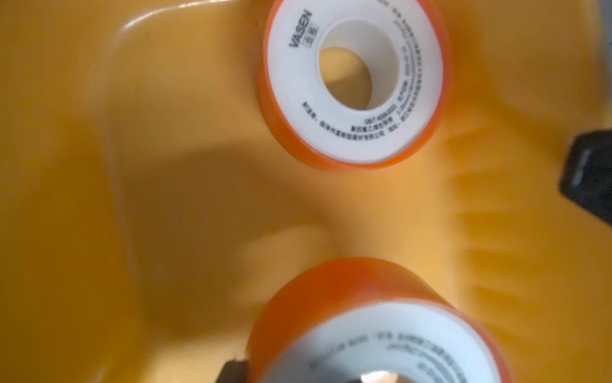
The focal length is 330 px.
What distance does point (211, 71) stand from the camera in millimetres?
126

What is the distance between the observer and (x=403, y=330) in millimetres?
77

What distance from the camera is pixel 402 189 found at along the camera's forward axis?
0.146 metres

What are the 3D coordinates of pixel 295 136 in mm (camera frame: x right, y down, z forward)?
(-4, -17, 110)

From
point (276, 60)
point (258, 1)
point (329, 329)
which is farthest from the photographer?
point (258, 1)

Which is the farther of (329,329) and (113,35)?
(113,35)

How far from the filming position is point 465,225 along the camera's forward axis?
0.142m

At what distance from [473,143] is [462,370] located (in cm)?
8.0

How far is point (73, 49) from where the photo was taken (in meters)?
0.104

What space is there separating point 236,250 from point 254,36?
0.259ft

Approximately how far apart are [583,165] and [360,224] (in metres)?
0.075

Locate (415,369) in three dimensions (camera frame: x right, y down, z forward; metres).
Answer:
(0.025, 0.039, 0.079)

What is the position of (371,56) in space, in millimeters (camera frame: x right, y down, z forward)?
(25, -49, 128)

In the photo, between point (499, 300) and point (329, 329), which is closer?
point (329, 329)

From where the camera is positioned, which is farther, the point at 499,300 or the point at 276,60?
the point at 499,300

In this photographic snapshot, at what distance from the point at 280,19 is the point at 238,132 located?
4.2 cm

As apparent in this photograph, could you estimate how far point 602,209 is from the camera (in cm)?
9.0

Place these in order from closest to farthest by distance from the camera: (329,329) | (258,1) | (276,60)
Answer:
1. (329,329)
2. (276,60)
3. (258,1)

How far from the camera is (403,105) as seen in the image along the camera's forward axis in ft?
0.380

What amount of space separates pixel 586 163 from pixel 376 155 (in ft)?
0.183

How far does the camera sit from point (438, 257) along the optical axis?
149 mm

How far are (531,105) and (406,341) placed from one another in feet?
0.263

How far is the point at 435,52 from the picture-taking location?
11.6cm
